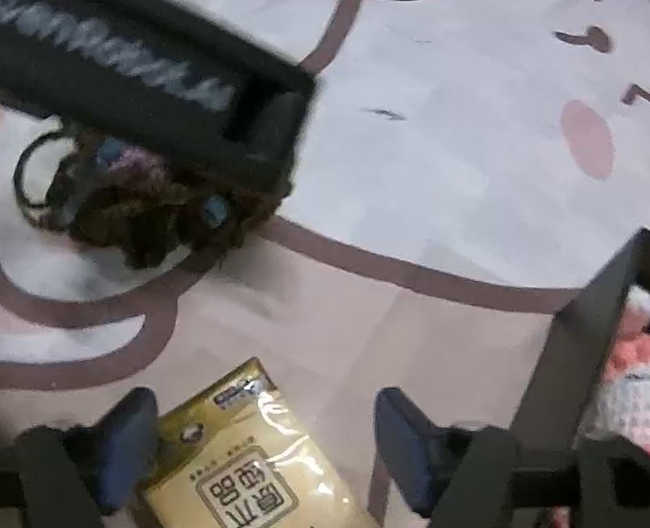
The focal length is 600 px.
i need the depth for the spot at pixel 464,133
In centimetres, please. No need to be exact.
~27cm
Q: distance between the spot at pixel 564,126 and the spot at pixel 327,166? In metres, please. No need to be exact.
~0.13m
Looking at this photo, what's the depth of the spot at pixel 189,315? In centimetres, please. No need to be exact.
~22cm
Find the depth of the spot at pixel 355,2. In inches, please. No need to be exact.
~12in
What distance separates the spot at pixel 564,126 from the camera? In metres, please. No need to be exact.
~0.28m
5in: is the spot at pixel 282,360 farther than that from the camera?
Yes
